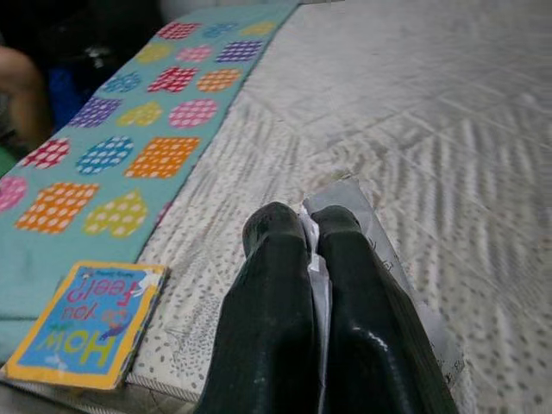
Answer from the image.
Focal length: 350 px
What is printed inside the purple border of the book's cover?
The border is yellow-orange, not purple; large lettering is inside it.

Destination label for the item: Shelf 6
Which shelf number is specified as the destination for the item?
The specified destination is shelf 6.

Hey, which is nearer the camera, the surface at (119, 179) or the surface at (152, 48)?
the surface at (119, 179)

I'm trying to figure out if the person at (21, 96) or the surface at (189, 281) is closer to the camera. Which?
the surface at (189, 281)

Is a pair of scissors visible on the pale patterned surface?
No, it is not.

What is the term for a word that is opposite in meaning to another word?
An antonym.

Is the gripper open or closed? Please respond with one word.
Closed

